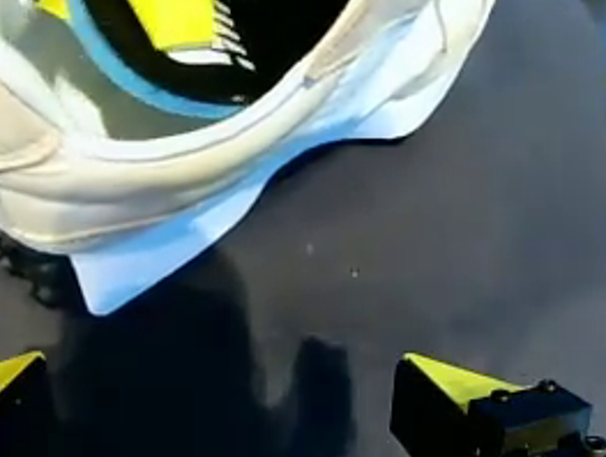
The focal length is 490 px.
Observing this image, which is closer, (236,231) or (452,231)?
(236,231)

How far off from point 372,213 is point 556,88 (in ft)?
0.538

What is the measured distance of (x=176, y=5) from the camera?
0.318ft

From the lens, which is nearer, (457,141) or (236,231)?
(236,231)

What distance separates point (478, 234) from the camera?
0.226m

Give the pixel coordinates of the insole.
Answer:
(245,68)

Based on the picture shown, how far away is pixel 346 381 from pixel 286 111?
0.393 ft

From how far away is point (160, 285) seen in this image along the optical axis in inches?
7.16

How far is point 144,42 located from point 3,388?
7.9cm

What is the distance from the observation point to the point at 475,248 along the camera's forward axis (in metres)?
0.224

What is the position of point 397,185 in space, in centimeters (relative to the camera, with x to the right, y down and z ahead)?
(4.4, -1.9, 22.0)

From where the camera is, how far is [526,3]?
0.946ft

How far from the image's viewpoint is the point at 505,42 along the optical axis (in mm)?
269

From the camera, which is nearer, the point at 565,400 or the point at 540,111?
the point at 565,400

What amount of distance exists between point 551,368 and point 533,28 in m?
0.211

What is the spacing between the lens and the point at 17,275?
166mm

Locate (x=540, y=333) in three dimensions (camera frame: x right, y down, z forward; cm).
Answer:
(12.1, 5.5, 22.3)

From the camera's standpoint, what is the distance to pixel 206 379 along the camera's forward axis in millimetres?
178
